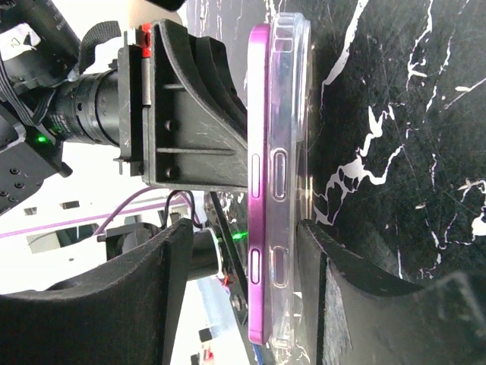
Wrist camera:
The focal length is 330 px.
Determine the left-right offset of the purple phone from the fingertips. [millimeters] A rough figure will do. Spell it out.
right: eight millimetres

